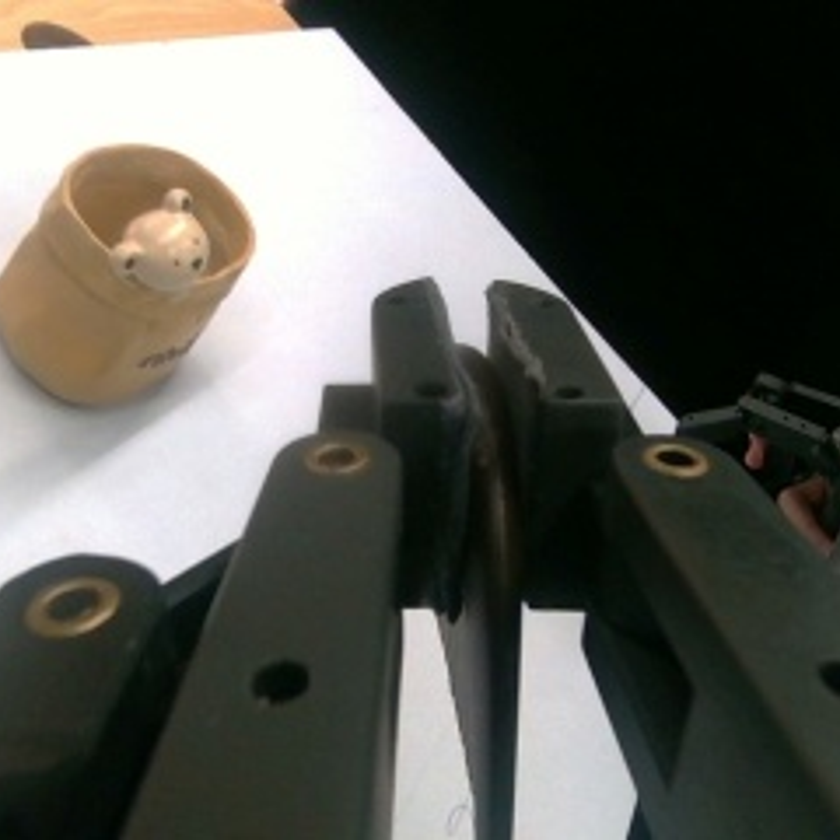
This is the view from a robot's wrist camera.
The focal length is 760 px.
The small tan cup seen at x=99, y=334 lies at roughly 277 mm from the camera.
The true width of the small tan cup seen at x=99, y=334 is 68 mm.
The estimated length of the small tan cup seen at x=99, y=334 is 105 mm.
